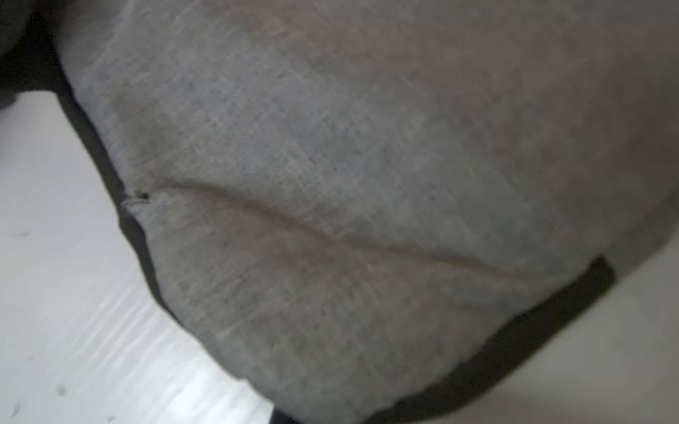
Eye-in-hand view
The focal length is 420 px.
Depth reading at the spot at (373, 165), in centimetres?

10.2

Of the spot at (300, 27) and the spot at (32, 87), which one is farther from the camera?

spot at (32, 87)

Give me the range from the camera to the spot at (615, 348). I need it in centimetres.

11.7

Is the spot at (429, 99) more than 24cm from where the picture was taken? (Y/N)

N

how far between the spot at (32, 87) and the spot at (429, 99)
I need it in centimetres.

13.6

